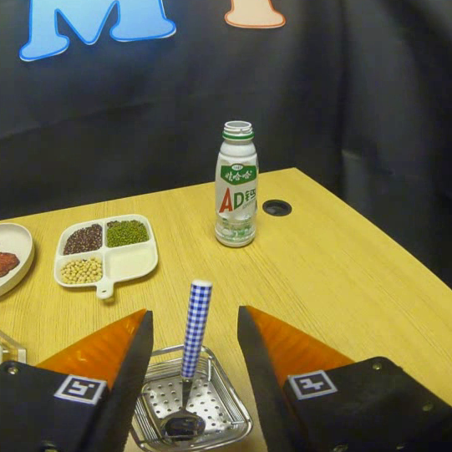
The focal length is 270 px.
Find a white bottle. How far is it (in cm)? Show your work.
Location: (237, 186)
Endpoints: (214, 183), (257, 184)
Size in pixels = √((257 - 214)² + (184 - 183)²) = 43 px
Real size ≈ 5.2 cm
Depth = focal length · real size / size in pixels = 270 · 5.2 / 43 = 32.7 cm
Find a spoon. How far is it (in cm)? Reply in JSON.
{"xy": [193, 341], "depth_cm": 13.0}
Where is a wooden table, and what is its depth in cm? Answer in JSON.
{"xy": [347, 287], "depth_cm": 28.4}
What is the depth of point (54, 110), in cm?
49.7
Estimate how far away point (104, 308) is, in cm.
29.3
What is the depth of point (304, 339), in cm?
10.0
